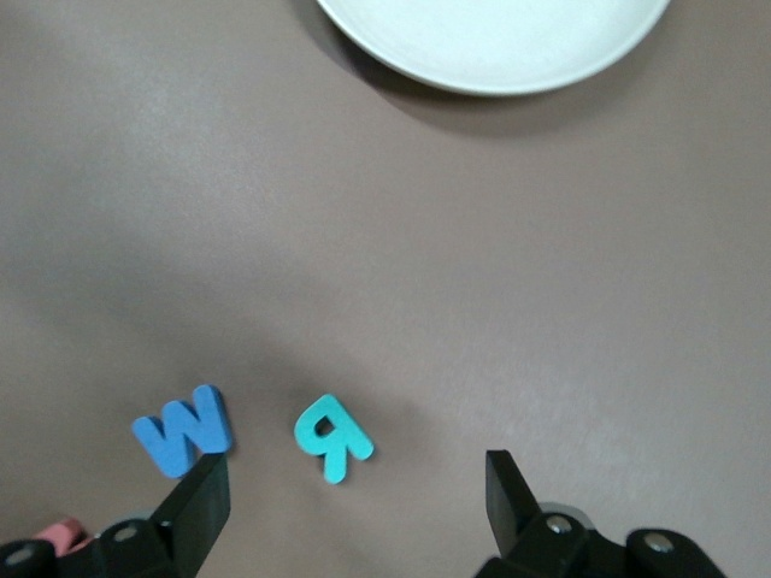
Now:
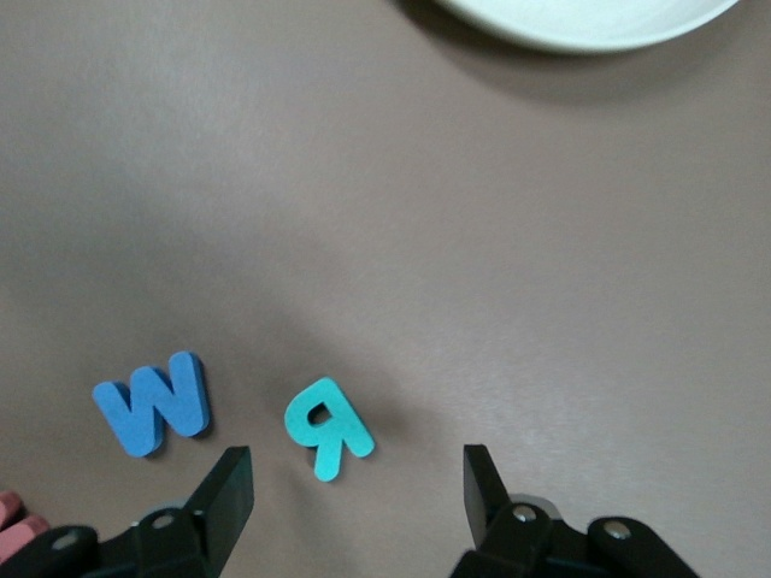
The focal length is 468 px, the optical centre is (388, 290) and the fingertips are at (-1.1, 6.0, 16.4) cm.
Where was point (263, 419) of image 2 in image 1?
[277, 435]
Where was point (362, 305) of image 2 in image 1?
[352, 329]
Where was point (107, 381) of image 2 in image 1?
[143, 416]
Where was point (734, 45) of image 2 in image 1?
[647, 73]
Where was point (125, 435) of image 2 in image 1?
[162, 460]
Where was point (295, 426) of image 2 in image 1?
[304, 438]
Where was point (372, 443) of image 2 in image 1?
[373, 447]
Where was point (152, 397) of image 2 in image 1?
[181, 426]
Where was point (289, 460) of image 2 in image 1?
[302, 468]
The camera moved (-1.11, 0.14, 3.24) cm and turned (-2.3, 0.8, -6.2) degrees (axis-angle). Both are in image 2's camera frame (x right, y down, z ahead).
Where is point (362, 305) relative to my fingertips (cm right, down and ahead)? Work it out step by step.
Match in image 1: (352, 329)
Lens distortion: small
Without the rotation = (352, 329) rotated by (2.3, -0.8, 6.2) degrees = (343, 306)
Parallax in x = 343 - 362 = -19 px
Pixels from centre = 343 - 388 = -45 px
Depth = (focal length × move right - pixels from centre × move ahead) / parallax = (468 × (-1.11) - (-45) × 3.24) / (-19) = (-519.48 - (-145.8)) / (-19) = -373.68 / (-19) = 19.7 cm
Right of the camera = (x - centre x) × depth / focal length = (362 - 388) × 19.7 / 468 = -1.1 cm
Down from the camera = (y - centre y) × depth / focal length = (305 - 290) × 19.7 / 468 = 0.6 cm
From the fingertips = (right, down, depth) - fingertips = (-1.1, 0.6, 19.7) - (-1.1, 6.0, 16.4) = (0.0, -5.4, 3.3) cm
Would closing now pinch that exact spot? no
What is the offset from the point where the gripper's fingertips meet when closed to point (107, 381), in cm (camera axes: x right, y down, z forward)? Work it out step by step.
Match in image 1: (143, 416)
Lens distortion: small
Without the rotation = (143, 416) rotated by (2.3, -0.8, 6.2) degrees = (126, 370)
Parallax in x = 126 - 107 = 19 px
Pixels from centre = 126 - 388 = -262 px
Depth = (focal length × move right - pixels from centre × move ahead) / parallax = (468 × (-1.11) - (-262) × 3.24) / 19 = (-519.48 - (-848.88)) / 19 = 329.4 / 19 = 17.3 cm
Right of the camera = (x - centre x) × depth / focal length = (107 - 388) × 17.3 / 468 = -10.4 cm
Down from the camera = (y - centre y) × depth / focal length = (381 - 290) × 17.3 / 468 = 3.4 cm
From the fingertips = (right, down, depth) - fingertips = (-10.4, 3.4, 17.3) - (-1.1, 6.0, 16.4) = (-9.3, -2.6, 0.9) cm
Would closing now pinch that exact spot? no
